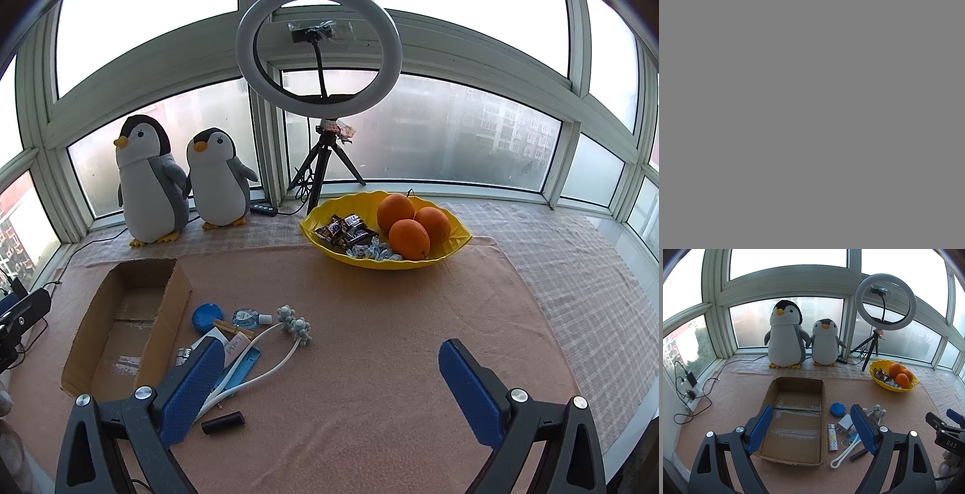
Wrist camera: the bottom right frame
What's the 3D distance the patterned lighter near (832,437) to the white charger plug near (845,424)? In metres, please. 0.054
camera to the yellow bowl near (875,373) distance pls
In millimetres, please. 447
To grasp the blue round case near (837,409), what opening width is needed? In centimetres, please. 5.2
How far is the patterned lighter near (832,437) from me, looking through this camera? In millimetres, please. 277
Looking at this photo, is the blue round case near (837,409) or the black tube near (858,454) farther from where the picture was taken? blue round case
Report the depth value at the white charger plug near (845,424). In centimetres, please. 29.8
